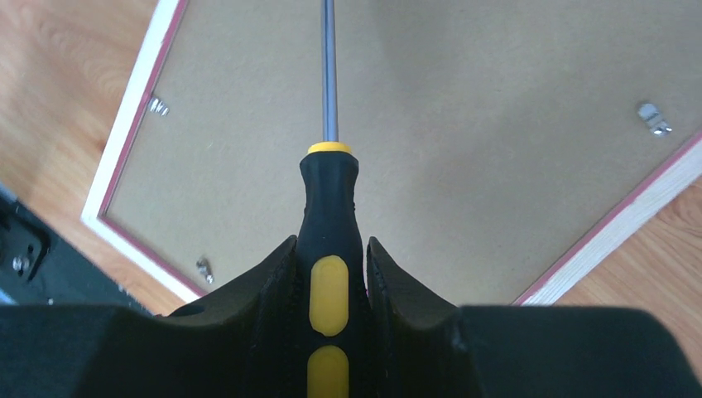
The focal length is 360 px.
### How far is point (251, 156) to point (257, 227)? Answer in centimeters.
5.7 cm.

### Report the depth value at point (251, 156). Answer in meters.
0.266 m.

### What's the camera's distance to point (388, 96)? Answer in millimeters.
230 mm.

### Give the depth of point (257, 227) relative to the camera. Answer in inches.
11.2 in.

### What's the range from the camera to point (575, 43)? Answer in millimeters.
197 mm.

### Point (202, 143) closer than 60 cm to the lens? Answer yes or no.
Yes.

